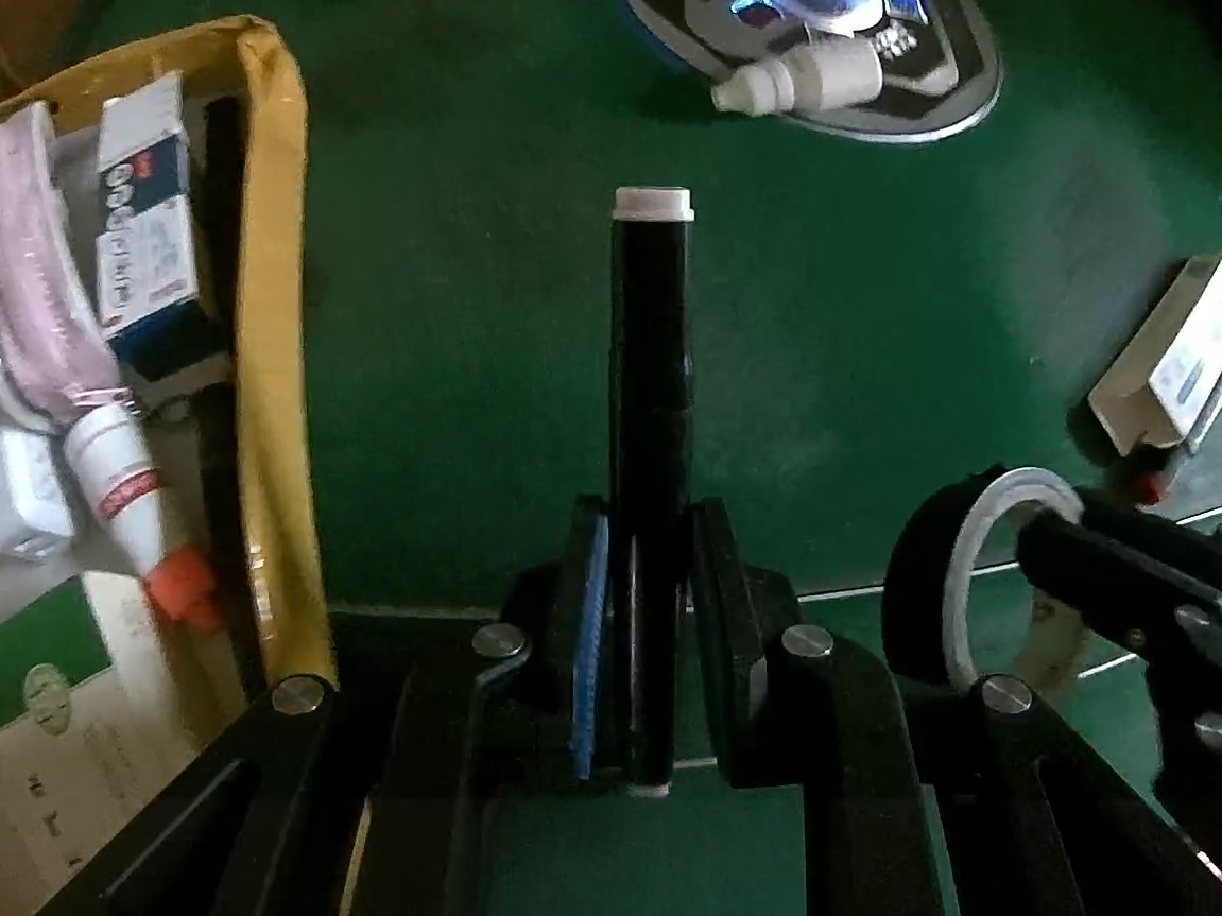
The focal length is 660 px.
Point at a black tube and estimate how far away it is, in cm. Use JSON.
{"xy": [650, 218], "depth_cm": 10.5}
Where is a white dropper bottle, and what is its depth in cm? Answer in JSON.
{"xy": [826, 74], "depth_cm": 22.1}
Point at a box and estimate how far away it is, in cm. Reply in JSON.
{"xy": [1151, 395], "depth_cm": 19.8}
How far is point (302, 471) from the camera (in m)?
0.163
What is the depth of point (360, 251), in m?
0.203
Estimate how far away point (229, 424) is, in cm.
16.4
